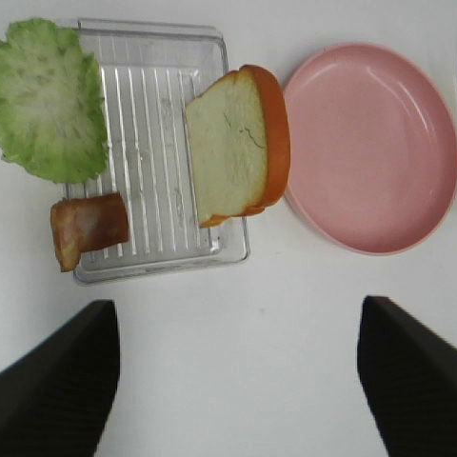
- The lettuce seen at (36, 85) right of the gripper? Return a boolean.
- False
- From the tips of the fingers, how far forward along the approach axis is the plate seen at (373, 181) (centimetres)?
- I'd say 35.2 cm.
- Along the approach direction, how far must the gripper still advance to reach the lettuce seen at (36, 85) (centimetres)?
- About 22.4 cm, forward only.
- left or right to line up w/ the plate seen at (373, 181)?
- Right, no doubt.
